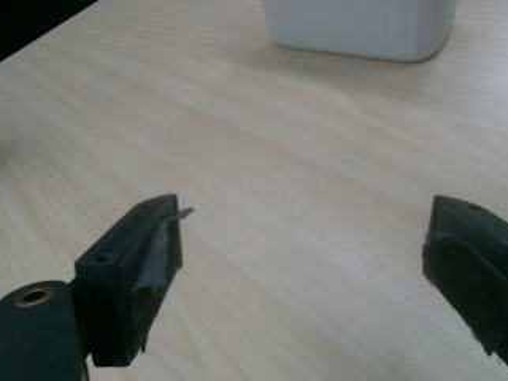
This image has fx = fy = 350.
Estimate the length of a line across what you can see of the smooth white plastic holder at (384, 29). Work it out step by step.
Actual span ~ 13.9 cm
Edges: (270, 30), (450, 30)
Span in pixels = 450 - 270 = 180 px
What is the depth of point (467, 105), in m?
0.218
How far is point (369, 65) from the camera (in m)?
0.264
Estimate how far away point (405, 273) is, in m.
0.166
